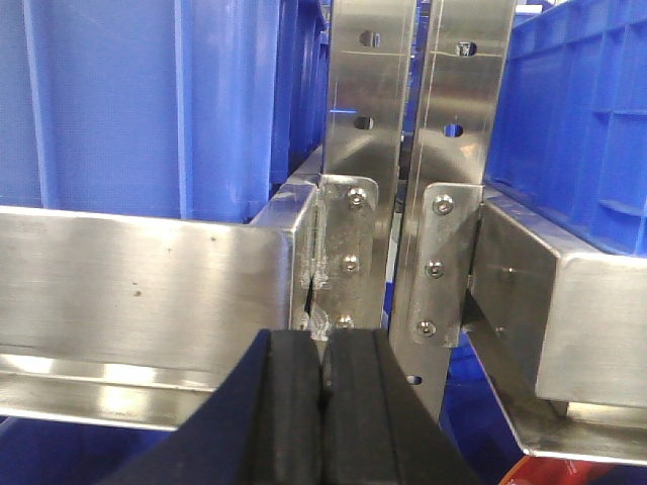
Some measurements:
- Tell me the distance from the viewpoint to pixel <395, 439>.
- 73 mm.
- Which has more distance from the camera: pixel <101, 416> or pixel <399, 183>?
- Pixel <399, 183>.
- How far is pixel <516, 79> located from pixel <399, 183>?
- 210 mm.
